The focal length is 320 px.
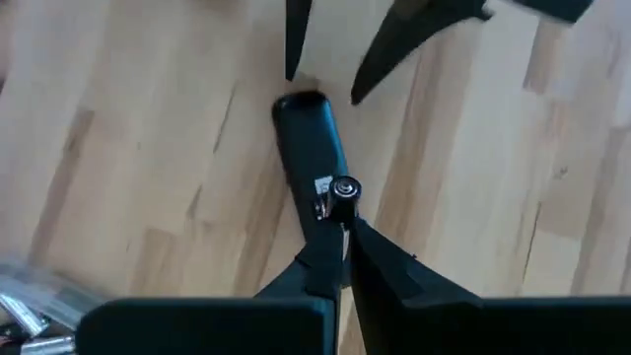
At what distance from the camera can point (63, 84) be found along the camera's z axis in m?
0.209

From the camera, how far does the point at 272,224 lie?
22.8 cm

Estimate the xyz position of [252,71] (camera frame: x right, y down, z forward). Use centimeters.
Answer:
(-4.7, -7.8, 22.9)

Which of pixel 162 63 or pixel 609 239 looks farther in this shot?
pixel 609 239

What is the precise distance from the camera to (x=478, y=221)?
0.254 meters

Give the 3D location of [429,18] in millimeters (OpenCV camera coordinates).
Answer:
(51, -75, 146)

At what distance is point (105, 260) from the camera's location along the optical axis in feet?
0.689

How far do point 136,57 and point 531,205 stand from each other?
32.2 centimetres

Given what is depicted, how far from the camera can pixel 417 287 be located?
2.42 inches

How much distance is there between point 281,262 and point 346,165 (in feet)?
0.274

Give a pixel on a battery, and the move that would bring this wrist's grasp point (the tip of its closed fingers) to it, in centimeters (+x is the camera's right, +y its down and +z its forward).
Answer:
(345, 189), offset (-0.1, -1.6, -0.6)

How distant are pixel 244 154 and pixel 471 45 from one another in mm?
201

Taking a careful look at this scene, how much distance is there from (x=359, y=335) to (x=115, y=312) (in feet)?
0.762

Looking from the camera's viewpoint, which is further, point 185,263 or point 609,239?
point 609,239

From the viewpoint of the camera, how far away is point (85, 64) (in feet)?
0.693

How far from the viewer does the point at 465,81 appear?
255mm

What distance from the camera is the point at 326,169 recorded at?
216mm

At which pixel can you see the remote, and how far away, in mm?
[314, 148], 215 mm

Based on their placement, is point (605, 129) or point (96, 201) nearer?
point (96, 201)
